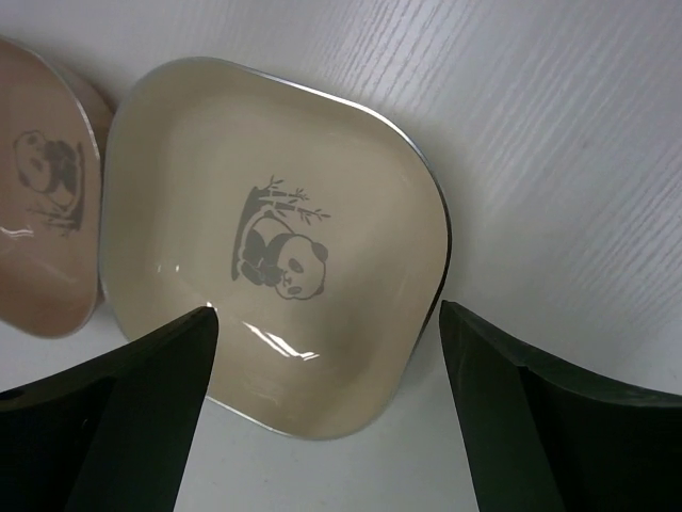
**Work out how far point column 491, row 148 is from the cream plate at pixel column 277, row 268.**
107 mm

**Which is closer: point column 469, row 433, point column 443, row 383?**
Point column 469, row 433

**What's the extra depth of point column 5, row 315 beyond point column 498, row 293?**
55 mm

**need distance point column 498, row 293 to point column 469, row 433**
72 mm

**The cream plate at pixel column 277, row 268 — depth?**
200 mm

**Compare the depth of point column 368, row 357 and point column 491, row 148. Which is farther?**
Point column 368, row 357

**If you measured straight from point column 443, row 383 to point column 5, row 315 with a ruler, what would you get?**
235 mm

